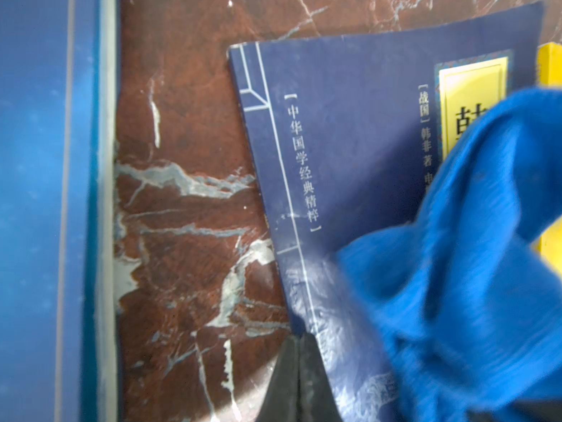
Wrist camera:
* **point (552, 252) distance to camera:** 14 centimetres
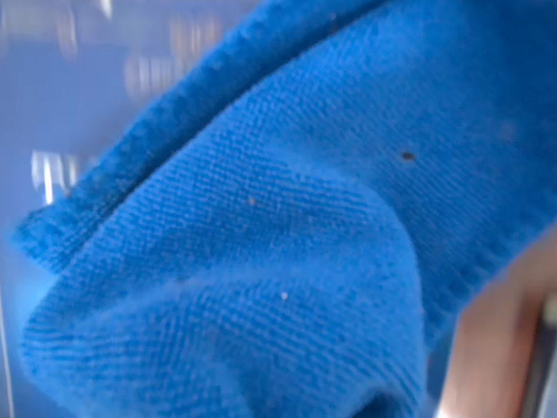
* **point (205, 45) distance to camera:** 9 centimetres
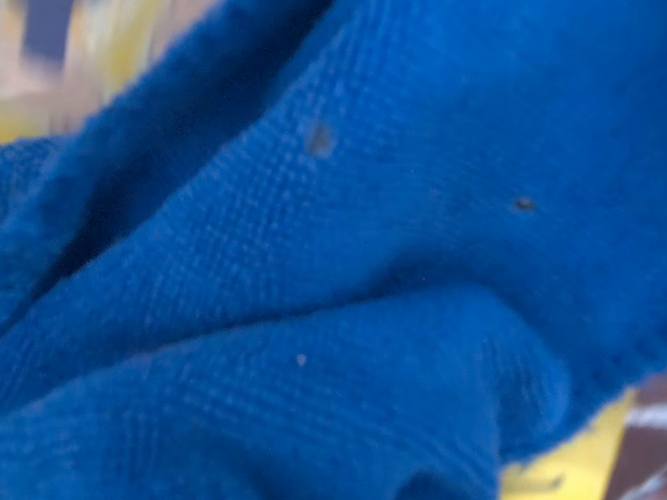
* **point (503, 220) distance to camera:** 7 centimetres
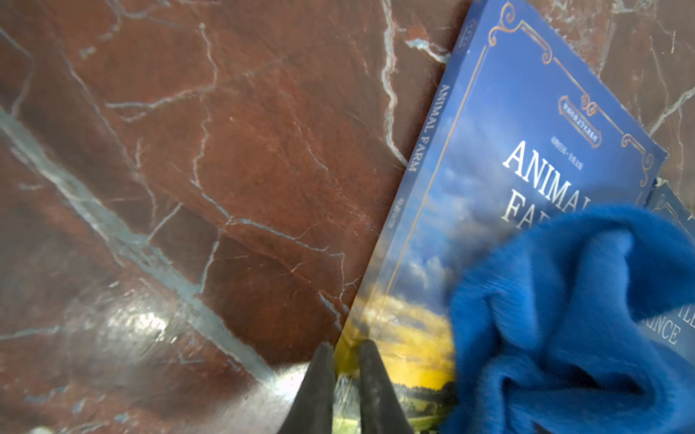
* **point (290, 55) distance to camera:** 8 centimetres
